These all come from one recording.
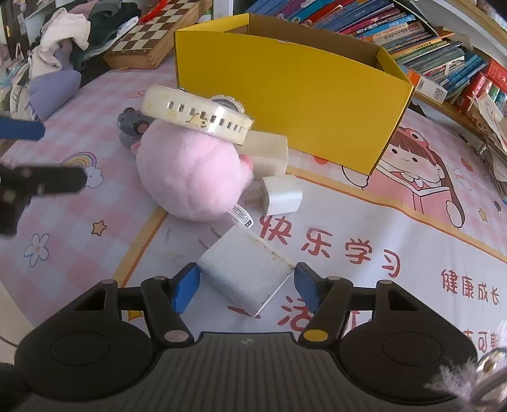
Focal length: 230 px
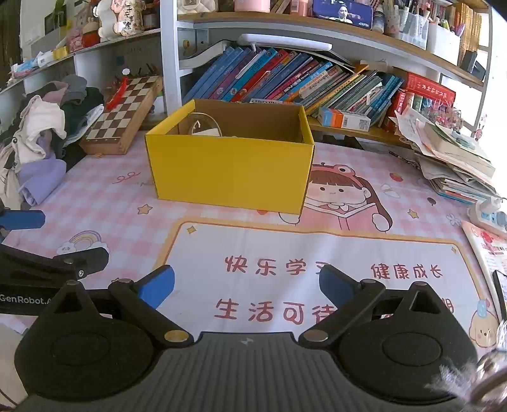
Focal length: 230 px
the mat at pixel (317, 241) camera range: 13 inches.
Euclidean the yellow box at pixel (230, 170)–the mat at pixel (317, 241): 6 inches.
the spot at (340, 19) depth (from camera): 16 inches.
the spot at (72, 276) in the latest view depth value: 4 inches.
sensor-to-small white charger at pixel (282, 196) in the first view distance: 7 inches.
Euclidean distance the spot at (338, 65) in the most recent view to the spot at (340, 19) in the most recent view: 6 inches.
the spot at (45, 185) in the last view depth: 14 inches.
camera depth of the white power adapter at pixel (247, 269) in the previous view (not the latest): 5 inches.
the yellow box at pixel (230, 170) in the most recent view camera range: 13 inches.
